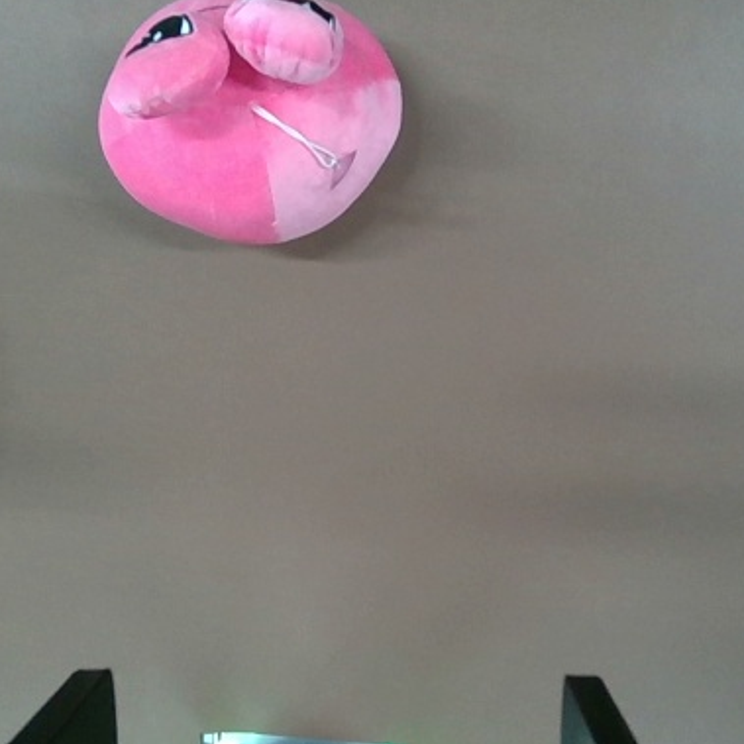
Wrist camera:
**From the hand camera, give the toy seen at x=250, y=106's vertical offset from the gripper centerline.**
Up 19.2 cm.

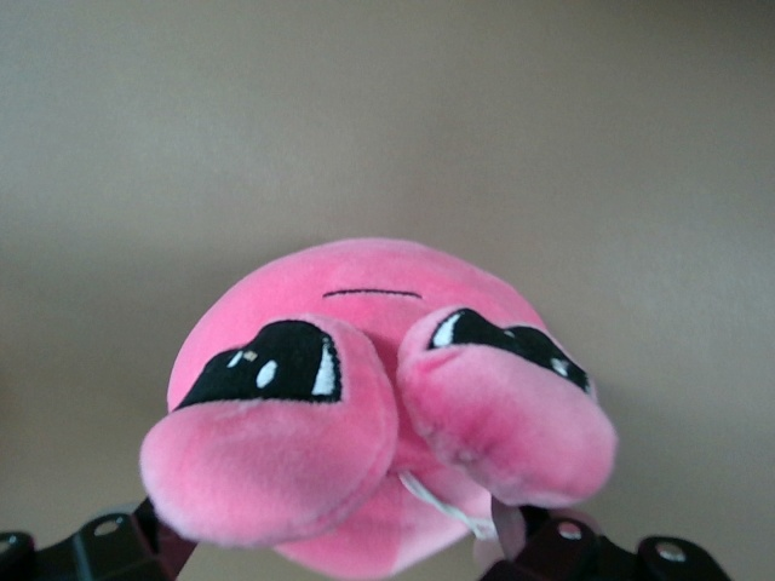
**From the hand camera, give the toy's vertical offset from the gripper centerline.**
Up 4.6 cm.

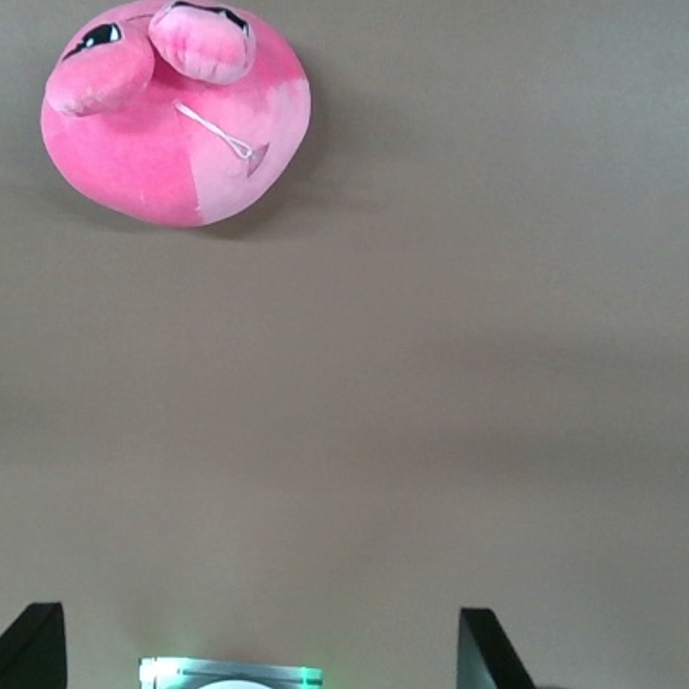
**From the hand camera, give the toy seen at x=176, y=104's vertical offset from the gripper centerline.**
Up 19.3 cm.

